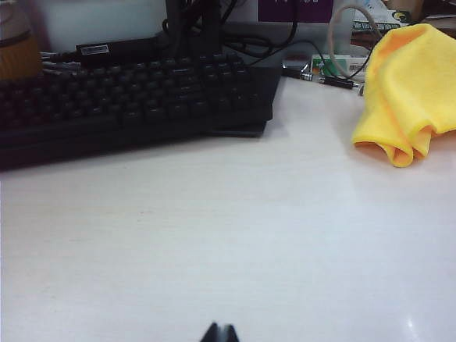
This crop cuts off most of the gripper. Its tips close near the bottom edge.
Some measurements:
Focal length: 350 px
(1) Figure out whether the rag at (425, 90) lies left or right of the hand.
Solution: Pretty sure it's right.
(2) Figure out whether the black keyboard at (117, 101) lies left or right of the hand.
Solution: Pretty sure it's left.
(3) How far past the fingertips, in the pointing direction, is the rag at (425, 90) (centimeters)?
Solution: Approx. 31.4 cm.
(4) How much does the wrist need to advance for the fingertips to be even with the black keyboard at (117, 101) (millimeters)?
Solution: Around 325 mm to go.
